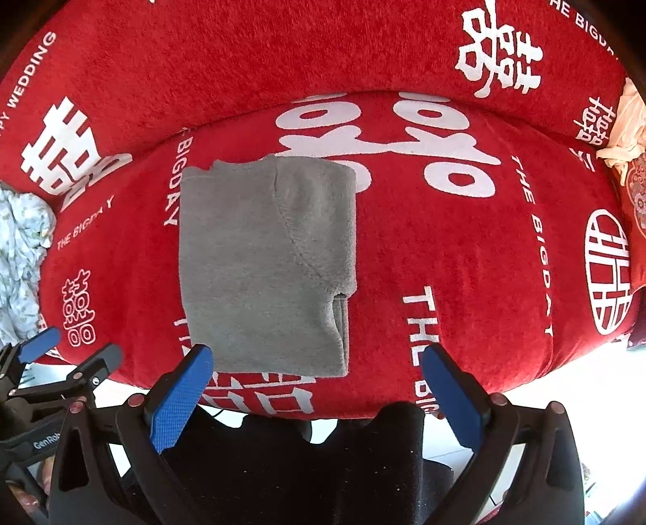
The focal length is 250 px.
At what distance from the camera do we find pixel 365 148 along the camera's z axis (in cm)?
32.7

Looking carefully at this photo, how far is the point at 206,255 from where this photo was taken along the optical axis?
0.284 meters

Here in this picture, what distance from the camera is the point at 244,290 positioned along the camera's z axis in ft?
0.903

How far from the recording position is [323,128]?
13.44 inches

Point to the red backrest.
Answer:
[283,52]

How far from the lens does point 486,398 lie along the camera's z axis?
0.212 feet

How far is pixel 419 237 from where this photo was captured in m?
0.300

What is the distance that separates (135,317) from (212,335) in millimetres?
214

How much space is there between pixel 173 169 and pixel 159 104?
0.442ft

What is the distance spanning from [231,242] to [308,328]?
135 millimetres

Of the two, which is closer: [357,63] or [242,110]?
[357,63]

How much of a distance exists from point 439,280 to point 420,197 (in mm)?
115

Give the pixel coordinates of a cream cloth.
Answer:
[624, 125]

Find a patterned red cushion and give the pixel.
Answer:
(637, 198)

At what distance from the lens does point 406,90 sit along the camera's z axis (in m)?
0.317

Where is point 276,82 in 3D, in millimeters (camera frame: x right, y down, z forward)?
(-63, -291, 290)

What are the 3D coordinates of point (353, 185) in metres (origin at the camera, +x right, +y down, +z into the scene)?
(0.042, -0.107, 0.283)

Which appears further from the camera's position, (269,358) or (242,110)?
(242,110)

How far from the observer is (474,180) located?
302 millimetres
